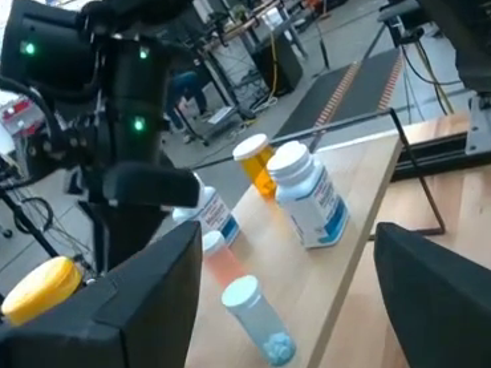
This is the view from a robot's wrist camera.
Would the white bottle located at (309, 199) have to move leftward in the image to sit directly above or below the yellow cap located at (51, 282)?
Yes
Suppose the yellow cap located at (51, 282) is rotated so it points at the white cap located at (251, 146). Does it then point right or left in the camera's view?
Right
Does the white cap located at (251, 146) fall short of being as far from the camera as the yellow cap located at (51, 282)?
No
